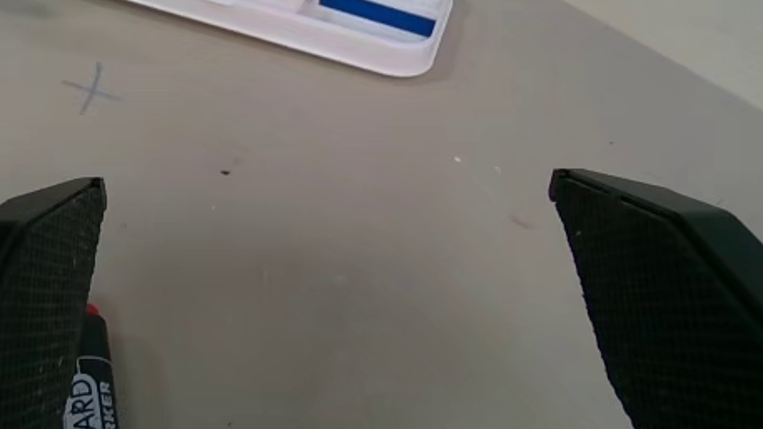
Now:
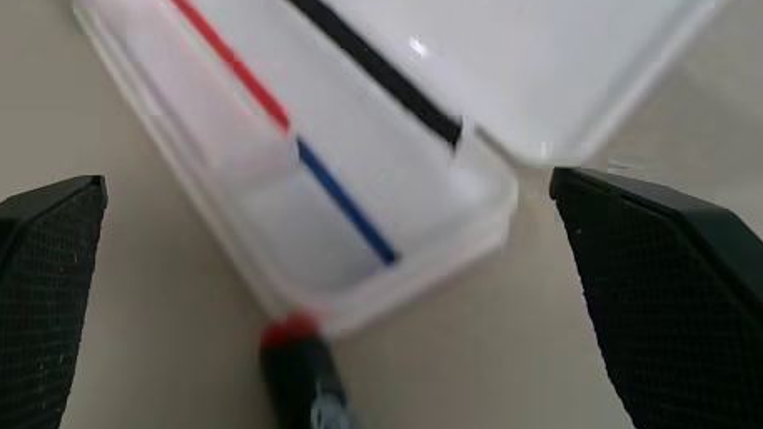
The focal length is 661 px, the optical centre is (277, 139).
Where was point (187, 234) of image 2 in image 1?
hidden
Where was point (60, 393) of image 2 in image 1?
on the gripper
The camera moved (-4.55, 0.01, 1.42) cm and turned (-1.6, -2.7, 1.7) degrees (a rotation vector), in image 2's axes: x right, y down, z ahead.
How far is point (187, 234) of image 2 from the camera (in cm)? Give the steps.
In image 1: hidden, so can't triangulate
Depth: about 21.9 cm
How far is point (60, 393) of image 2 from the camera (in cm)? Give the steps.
In image 1: it moves with the camera, so can't triangulate
Depth: about 8.1 cm
